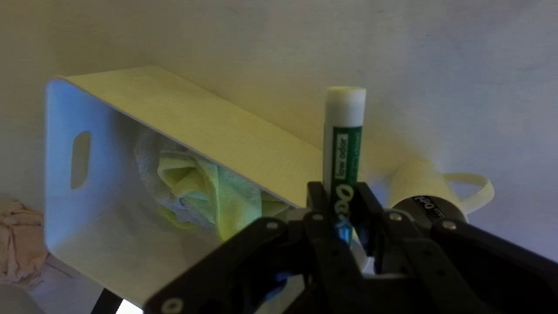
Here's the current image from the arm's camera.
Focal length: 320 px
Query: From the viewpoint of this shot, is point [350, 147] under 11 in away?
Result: Yes.
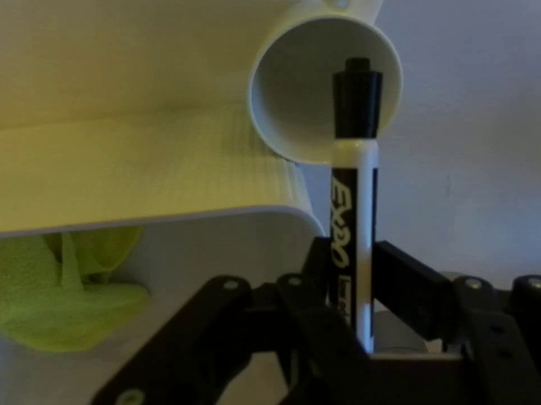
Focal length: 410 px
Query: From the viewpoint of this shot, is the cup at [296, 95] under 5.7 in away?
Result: No.
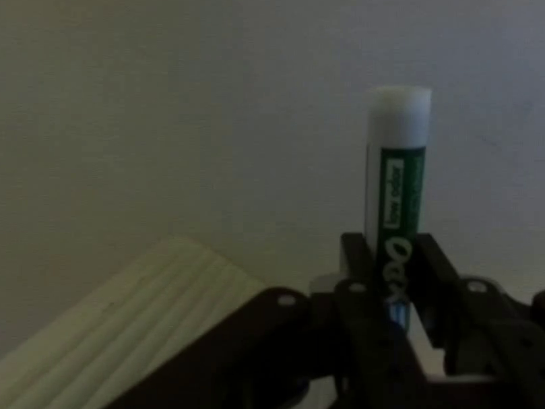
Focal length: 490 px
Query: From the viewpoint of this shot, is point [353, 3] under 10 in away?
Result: Yes.
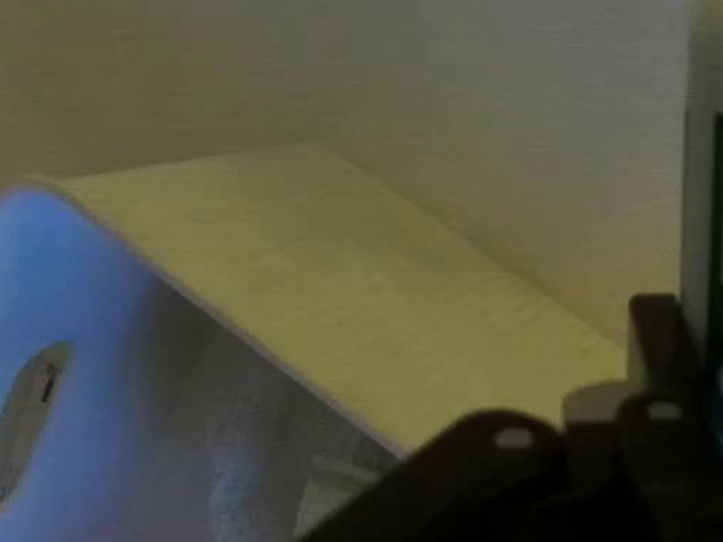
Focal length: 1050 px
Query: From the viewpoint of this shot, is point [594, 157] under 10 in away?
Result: No.
